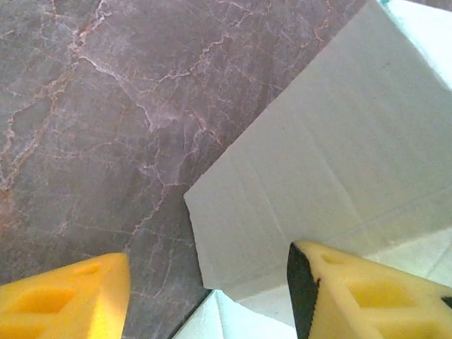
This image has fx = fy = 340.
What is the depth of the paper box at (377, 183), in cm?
8.0
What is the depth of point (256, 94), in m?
0.176
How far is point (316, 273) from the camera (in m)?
0.073
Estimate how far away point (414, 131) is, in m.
0.067
